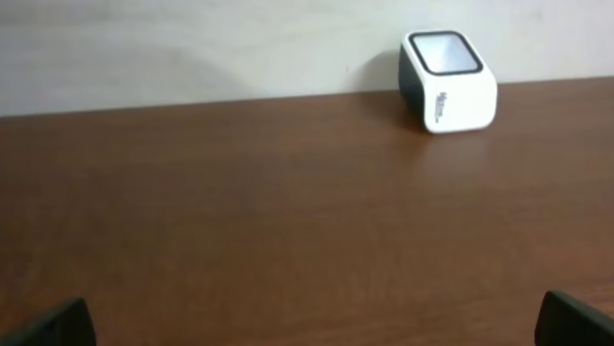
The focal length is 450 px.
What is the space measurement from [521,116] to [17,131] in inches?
24.66

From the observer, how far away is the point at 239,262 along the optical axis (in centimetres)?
35.7

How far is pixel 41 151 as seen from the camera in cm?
51.5

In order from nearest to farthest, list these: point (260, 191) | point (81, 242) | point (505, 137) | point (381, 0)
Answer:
point (81, 242) → point (260, 191) → point (505, 137) → point (381, 0)

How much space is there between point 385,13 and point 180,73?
0.925ft

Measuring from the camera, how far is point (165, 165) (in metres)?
0.48

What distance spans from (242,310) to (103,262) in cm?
12.4

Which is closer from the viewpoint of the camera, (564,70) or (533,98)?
(533,98)

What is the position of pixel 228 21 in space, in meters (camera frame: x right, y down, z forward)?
(-0.100, -0.192, 0.571)

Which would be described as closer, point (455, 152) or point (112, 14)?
point (455, 152)

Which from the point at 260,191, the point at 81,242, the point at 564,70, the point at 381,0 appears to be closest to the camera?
the point at 81,242

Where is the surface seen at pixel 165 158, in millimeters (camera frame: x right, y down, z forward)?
(-154, -16, 497)

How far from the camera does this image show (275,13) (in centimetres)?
57.2

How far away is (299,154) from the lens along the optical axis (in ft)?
1.63

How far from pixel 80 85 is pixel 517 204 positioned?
541mm

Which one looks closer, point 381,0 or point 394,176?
point 394,176

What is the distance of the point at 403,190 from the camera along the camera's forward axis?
17.12 inches

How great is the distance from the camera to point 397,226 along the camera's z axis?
0.39 metres

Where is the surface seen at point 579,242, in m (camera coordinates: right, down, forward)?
(0.224, 0.057, 0.365)

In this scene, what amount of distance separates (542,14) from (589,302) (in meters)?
0.45

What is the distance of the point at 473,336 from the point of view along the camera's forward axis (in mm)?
294

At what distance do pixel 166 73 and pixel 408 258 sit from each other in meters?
0.41

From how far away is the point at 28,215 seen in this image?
0.41 meters
